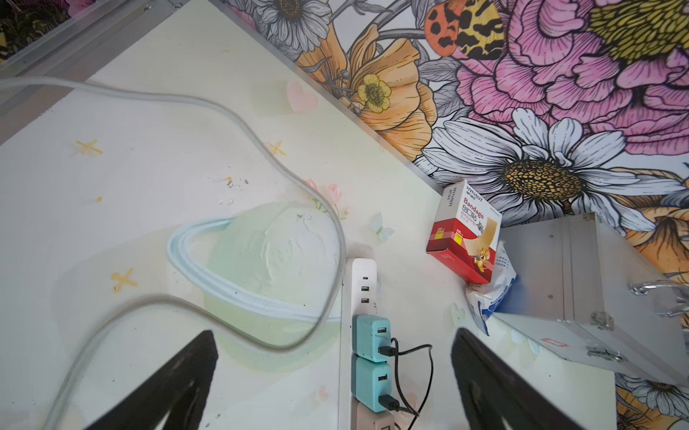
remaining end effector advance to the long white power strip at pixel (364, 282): 193 millimetres
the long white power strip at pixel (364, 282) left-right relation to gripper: right
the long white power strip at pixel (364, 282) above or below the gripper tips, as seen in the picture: above
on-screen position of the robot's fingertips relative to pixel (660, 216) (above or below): below
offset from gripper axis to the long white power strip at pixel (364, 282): right by 37 millimetres, down by 150 millimetres
